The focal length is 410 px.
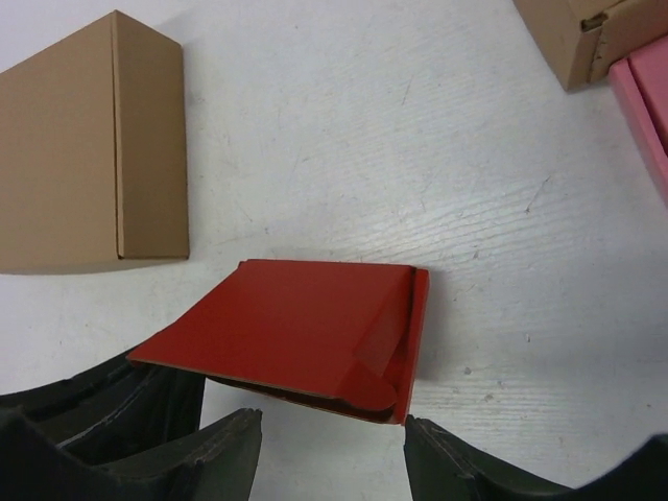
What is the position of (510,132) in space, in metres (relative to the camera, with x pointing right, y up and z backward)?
(0.094, 0.062, -0.215)

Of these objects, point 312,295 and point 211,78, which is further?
point 211,78

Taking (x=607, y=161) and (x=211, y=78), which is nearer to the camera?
(x=607, y=161)

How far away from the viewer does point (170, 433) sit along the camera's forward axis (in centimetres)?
22.9

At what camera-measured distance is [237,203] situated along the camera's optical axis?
1.008 ft

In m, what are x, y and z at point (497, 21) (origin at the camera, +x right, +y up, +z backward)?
(0.088, 0.121, -0.217)

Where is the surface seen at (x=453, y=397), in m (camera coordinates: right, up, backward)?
(0.069, -0.084, -0.232)

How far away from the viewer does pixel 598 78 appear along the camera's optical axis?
19.1 centimetres

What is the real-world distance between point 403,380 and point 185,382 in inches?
4.90

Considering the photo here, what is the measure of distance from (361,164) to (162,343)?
0.154 metres

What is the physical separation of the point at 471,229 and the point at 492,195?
0.068ft

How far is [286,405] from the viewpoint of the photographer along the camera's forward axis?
0.289m

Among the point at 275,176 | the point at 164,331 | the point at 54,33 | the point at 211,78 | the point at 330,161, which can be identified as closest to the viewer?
the point at 164,331

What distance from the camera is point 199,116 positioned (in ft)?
1.069

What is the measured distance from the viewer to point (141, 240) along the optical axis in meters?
0.305

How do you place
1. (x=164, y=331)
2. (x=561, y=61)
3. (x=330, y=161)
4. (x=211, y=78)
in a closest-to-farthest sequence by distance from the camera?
(x=561, y=61) → (x=164, y=331) → (x=330, y=161) → (x=211, y=78)

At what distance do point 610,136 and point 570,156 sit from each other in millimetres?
18

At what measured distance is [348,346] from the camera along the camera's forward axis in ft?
0.573

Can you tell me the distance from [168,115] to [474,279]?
0.858 feet

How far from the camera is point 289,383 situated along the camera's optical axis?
16.0 centimetres

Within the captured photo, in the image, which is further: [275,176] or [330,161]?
[275,176]

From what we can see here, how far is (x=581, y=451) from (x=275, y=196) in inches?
9.12

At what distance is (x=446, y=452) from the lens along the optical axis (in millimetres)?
92
